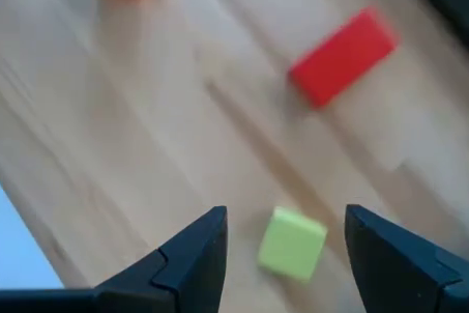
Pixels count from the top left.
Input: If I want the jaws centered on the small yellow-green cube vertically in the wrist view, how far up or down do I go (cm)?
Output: 5.0 cm down.
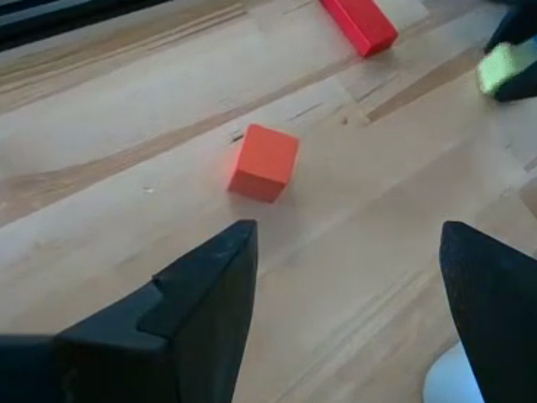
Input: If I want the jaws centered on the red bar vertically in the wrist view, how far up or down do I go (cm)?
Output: 3.8 cm up.
